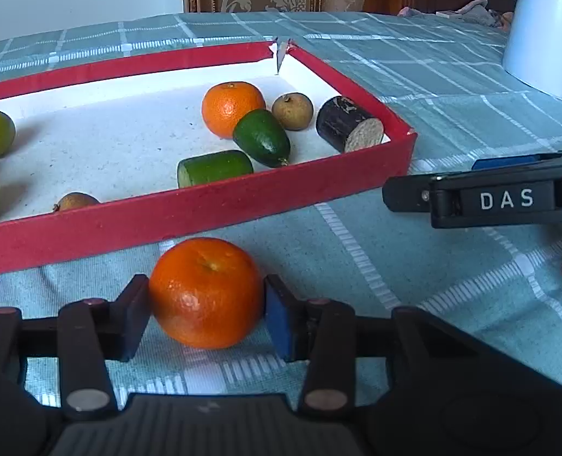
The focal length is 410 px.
* **camera range to the spot at x=53, y=222:** 15.4 cm
* **farther from lens, the spot at x=110, y=156 or the spot at x=95, y=261:** The spot at x=110, y=156
* **farther from viewpoint the spot at x=31, y=133 vs the spot at x=209, y=8:** The spot at x=209, y=8
* **Euclidean the spot at x=209, y=8–the spot at x=12, y=362:** 89.2 cm
* **further back: the spot at x=12, y=362 or the spot at x=420, y=72:** The spot at x=420, y=72
* **direct distance the spot at x=95, y=261–the spot at x=110, y=156:** 9.3 cm
